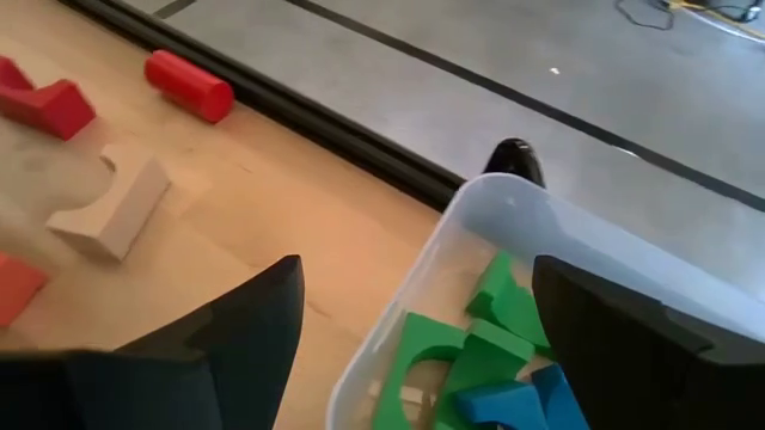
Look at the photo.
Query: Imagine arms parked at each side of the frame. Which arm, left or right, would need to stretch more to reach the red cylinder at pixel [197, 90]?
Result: Right.
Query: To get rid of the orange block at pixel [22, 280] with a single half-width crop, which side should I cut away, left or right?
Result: Left.
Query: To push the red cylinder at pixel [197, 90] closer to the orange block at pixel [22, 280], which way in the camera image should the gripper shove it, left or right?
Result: Left.
